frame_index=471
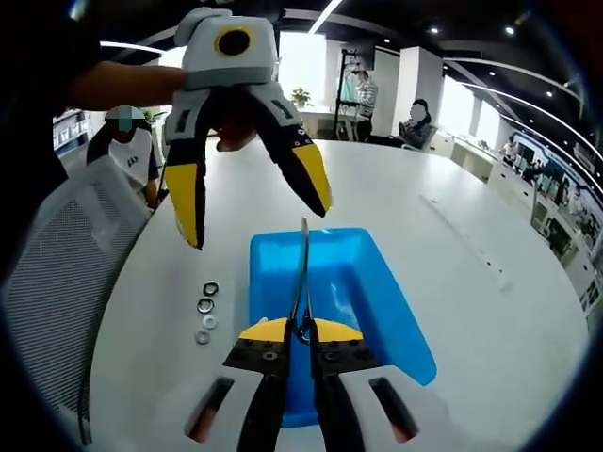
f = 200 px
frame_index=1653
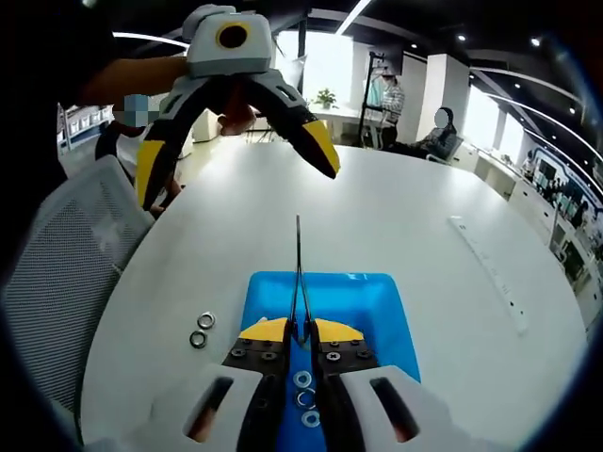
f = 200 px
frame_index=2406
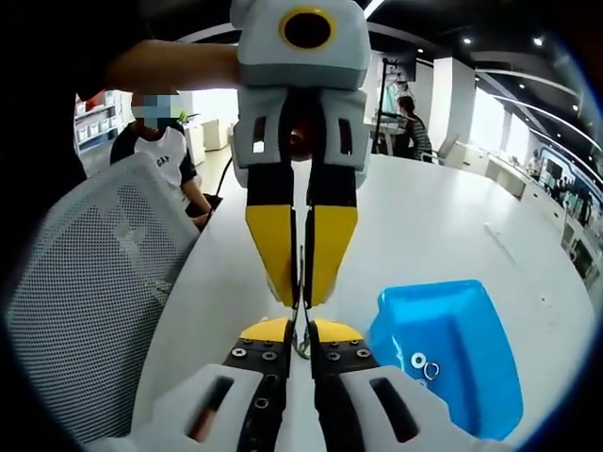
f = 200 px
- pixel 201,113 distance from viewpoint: 342.1cm
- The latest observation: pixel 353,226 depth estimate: 9.5cm
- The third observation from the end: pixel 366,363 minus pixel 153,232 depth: -19.9cm
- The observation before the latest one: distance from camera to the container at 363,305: 17.8cm
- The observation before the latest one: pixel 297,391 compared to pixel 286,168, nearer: pixel 297,391
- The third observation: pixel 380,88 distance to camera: 142.7cm
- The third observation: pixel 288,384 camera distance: 12.3cm
